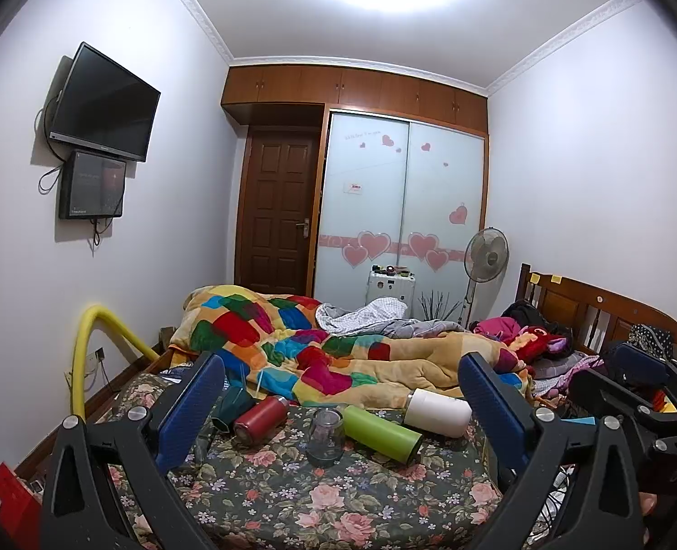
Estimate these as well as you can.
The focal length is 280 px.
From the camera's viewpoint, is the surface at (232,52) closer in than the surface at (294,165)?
yes

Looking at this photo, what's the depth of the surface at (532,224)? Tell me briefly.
1.63 m, roughly.

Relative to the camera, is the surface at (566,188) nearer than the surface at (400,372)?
no

